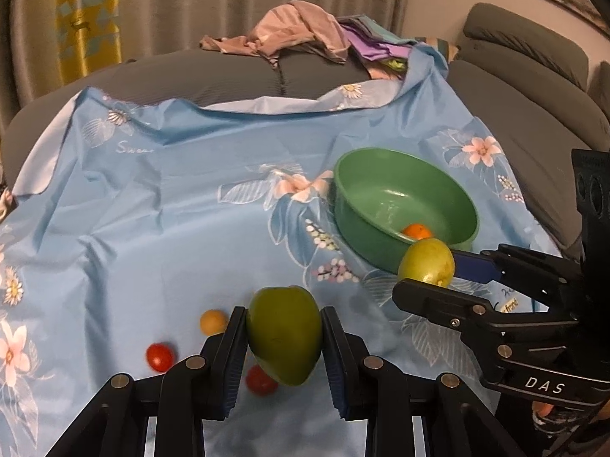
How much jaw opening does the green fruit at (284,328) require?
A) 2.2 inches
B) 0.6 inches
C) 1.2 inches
C) 1.2 inches
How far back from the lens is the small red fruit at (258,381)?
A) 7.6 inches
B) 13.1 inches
A) 7.6 inches
